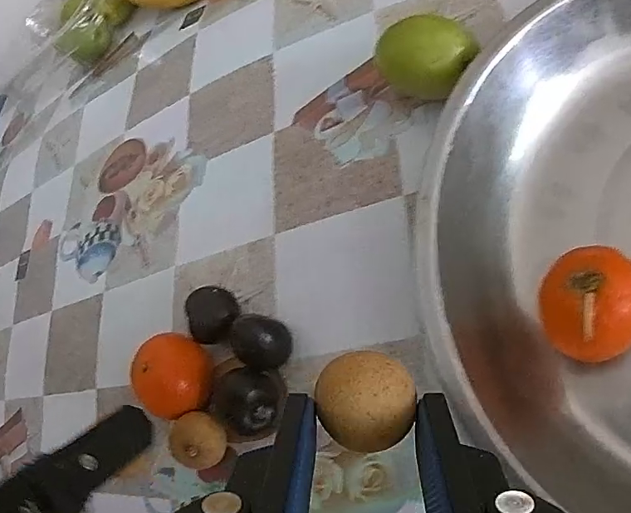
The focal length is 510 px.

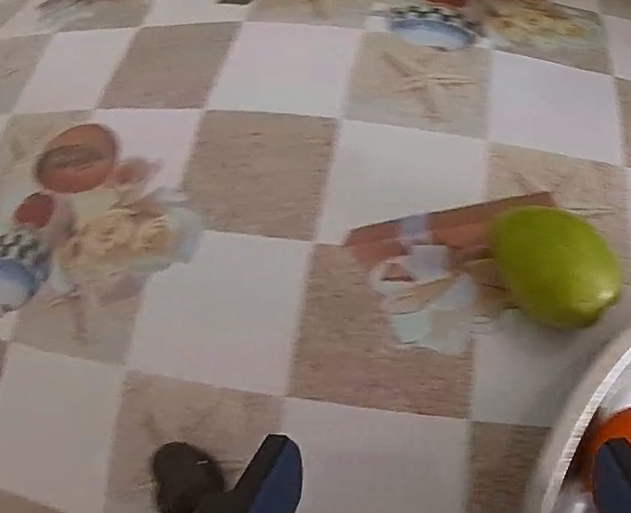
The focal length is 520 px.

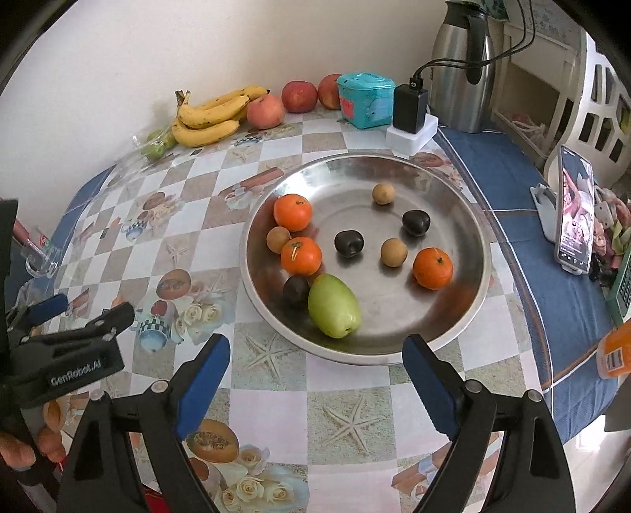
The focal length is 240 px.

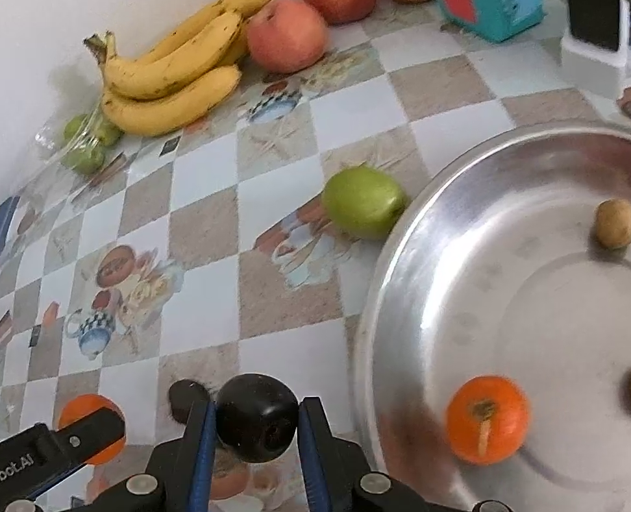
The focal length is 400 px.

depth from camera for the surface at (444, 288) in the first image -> ~15.7 centimetres
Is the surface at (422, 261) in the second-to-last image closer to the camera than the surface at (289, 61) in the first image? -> Yes
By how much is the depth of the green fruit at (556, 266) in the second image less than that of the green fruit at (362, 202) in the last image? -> 4.2 centimetres
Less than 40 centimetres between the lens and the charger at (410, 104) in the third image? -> Yes
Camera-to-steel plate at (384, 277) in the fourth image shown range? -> ~17.7 centimetres
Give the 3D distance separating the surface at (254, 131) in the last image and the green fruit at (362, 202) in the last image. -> ~15.3 centimetres
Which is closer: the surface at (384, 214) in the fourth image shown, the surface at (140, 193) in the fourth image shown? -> The surface at (384, 214) in the fourth image shown
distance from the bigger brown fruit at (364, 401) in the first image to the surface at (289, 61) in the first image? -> ~22.3 centimetres
